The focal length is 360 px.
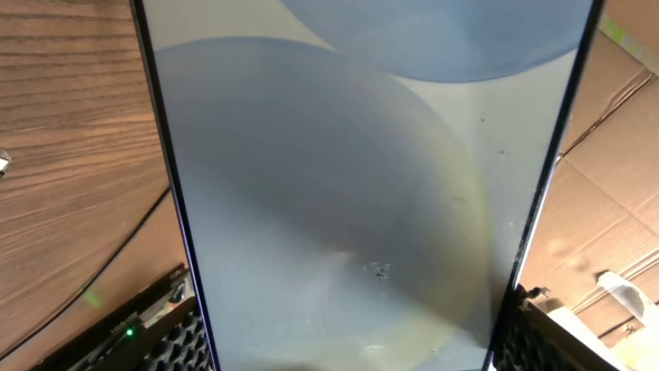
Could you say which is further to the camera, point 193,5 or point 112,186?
point 112,186

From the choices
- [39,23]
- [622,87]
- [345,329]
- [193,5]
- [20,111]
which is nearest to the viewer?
[193,5]

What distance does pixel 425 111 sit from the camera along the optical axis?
6.4cm

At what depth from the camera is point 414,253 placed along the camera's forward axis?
78 millimetres

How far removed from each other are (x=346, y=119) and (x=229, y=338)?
0.202 feet

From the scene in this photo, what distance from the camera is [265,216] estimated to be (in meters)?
0.075

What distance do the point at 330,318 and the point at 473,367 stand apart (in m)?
0.041

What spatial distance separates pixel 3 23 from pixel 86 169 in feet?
0.399

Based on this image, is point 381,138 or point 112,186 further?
point 112,186

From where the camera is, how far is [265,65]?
6.1cm

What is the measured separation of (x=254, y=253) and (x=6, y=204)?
0.727 feet

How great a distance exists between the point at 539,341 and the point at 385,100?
0.191ft

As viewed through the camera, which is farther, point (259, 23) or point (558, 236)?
point (558, 236)

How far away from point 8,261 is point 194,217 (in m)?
0.267

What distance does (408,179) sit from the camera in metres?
0.070

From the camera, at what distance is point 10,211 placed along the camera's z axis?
22.3cm

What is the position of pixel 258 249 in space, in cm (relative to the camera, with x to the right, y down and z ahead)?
(-1.5, 1.4, 7.8)

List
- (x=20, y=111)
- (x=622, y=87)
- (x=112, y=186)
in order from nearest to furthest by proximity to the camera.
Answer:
1. (x=20, y=111)
2. (x=112, y=186)
3. (x=622, y=87)

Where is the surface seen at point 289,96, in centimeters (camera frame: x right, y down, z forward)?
(-0.7, -1.6, 6.4)

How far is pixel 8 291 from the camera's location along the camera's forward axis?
0.277 meters

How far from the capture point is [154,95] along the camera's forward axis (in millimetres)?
64

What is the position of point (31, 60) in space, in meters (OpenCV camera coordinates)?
(-0.137, -0.057, 0.169)

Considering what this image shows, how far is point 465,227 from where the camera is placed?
0.245 ft
